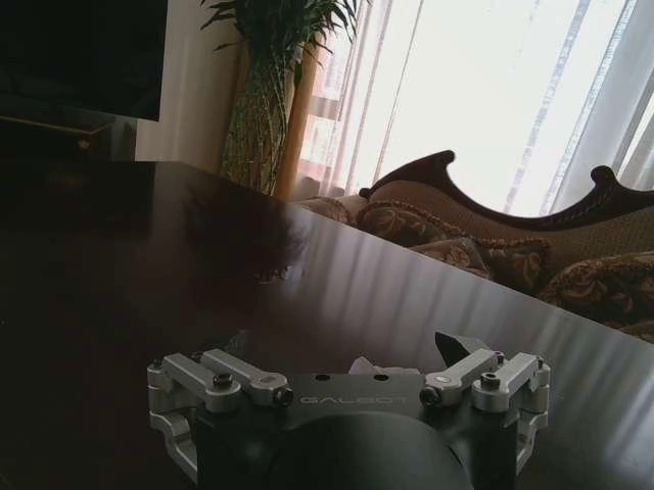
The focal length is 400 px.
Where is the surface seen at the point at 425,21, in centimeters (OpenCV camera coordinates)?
(56.6, -123.7, 216.4)

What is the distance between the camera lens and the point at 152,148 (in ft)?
8.046

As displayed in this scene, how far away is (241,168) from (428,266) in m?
1.691

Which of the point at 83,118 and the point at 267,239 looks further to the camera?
the point at 83,118

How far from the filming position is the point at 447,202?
166.1 cm

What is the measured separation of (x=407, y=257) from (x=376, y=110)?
210.4 cm

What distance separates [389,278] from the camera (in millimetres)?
438

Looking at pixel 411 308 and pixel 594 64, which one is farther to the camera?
pixel 594 64

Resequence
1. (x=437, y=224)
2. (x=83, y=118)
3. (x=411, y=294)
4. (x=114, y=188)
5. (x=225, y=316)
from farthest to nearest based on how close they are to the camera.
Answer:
(x=83, y=118) → (x=437, y=224) → (x=114, y=188) → (x=411, y=294) → (x=225, y=316)

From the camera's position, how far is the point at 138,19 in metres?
1.934

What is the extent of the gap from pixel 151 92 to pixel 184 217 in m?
1.909

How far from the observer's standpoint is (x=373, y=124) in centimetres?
244.0

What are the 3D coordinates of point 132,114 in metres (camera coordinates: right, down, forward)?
(-0.995, -0.700, 2.084)

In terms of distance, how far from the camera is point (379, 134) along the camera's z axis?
7.974 feet

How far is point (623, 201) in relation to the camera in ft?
4.536

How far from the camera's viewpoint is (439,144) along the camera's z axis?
2.235 meters

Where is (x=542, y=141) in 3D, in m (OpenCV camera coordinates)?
(1.095, -0.531, 1.972)

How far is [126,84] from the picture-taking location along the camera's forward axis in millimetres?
2020

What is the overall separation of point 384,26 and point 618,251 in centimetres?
173.8

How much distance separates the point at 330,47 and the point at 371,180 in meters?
0.877

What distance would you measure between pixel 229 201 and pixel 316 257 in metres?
0.201

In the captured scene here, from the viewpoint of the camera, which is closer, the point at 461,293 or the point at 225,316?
the point at 225,316

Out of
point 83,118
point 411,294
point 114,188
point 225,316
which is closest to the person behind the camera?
point 225,316
